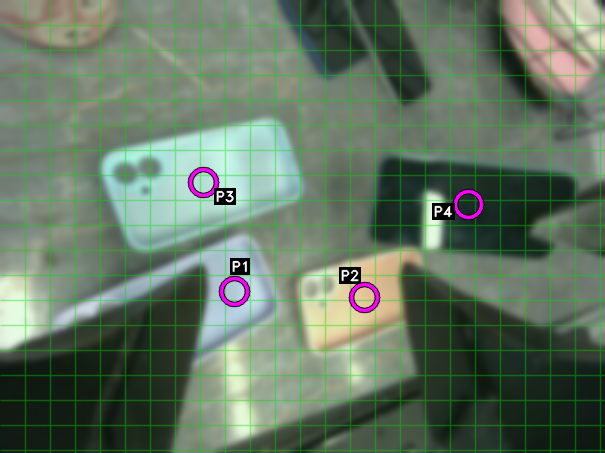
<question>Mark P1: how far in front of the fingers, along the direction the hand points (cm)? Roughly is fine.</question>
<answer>7 cm.</answer>
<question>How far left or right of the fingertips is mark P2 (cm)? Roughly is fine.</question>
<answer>Right: 6 cm.</answer>
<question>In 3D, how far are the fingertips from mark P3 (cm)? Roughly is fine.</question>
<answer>18 cm.</answer>
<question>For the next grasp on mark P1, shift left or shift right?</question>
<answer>Left.</answer>
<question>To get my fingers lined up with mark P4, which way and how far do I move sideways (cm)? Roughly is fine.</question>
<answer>Right: 12 cm.</answer>
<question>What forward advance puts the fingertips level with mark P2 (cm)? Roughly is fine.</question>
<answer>10 cm.</answer>
